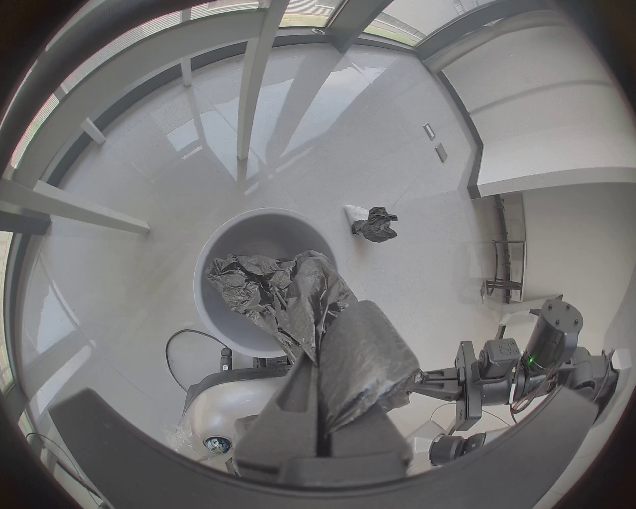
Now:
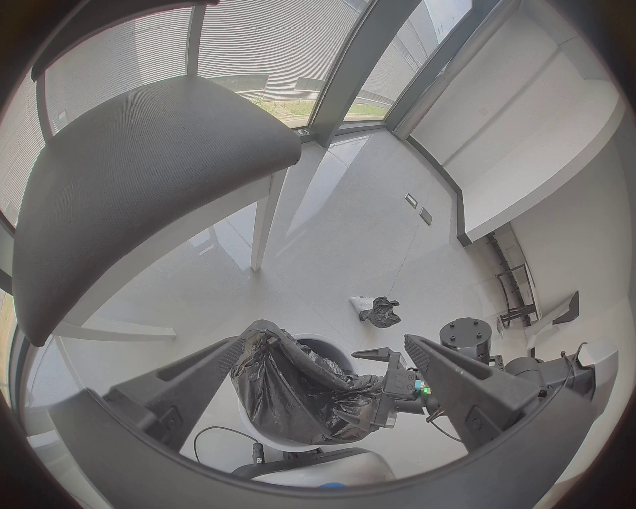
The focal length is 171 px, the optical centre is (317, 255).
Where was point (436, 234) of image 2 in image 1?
[447, 174]
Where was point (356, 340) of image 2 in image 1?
[344, 253]
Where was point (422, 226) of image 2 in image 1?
[435, 160]
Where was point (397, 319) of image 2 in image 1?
[393, 233]
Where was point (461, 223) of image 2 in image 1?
[475, 174]
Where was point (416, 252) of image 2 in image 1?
[423, 183]
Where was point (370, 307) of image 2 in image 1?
[365, 218]
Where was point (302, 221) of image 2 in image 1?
[302, 117]
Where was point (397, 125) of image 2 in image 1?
[430, 56]
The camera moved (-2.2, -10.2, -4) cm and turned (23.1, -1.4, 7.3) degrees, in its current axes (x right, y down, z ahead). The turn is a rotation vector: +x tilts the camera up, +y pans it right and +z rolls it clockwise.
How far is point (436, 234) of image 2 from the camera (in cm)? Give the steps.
Match in image 1: (447, 174)
Lens distortion: too large to triangulate
Depth by eye ≈ 113.1 cm
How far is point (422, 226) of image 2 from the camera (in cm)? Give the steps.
Match in image 1: (435, 160)
Lens distortion: too large to triangulate
Depth by eye ≈ 107.6 cm
